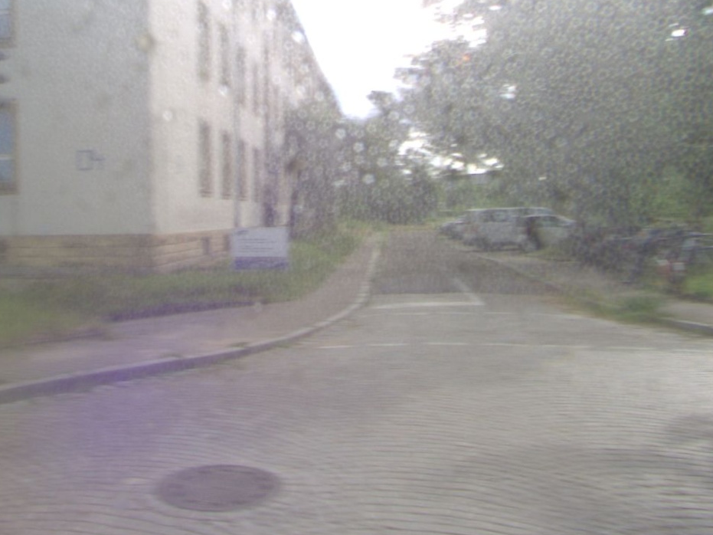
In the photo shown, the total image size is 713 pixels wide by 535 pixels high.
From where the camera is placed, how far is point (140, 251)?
1725 cm

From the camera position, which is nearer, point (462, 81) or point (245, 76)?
point (462, 81)

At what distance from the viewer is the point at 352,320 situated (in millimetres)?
12173

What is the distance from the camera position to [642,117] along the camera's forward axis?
2711 cm

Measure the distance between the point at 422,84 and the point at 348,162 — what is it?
1113cm

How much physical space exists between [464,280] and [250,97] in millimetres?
14572

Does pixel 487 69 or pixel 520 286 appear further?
pixel 487 69

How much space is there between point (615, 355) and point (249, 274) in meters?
8.53

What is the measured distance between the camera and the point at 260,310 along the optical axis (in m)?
12.9

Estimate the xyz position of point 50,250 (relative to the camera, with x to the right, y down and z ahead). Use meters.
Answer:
(-7.39, -0.39, 17.33)

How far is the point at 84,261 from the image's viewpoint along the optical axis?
1707 centimetres

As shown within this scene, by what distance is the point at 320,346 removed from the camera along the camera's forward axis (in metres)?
9.70

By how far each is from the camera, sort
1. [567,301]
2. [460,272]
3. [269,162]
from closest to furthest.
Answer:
[567,301], [460,272], [269,162]

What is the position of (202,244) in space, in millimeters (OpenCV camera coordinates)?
(-4571, -660, 21850)

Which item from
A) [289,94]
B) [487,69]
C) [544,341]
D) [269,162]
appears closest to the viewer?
[544,341]

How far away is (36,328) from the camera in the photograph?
8.87m

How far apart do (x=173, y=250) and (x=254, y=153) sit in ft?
41.5

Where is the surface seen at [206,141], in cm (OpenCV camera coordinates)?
(-467, -377, 2291)

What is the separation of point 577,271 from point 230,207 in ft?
37.4

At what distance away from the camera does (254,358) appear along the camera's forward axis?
9053 millimetres

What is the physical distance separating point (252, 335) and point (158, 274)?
6456 mm

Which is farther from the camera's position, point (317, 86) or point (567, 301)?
point (317, 86)

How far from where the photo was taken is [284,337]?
10.2 metres
